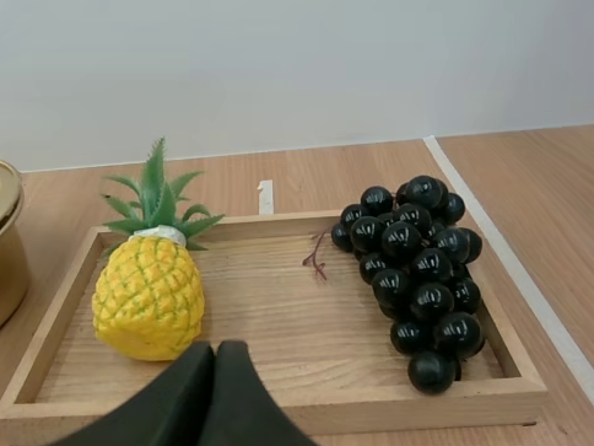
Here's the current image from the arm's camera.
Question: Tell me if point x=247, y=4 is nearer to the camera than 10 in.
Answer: no

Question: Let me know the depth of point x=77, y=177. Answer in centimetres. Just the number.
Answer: 46.8

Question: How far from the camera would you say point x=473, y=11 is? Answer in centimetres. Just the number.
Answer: 42.3

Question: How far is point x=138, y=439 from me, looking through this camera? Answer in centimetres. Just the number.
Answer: 6.4

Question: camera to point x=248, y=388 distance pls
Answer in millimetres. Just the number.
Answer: 89

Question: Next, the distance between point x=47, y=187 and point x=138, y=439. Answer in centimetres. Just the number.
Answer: 45.6

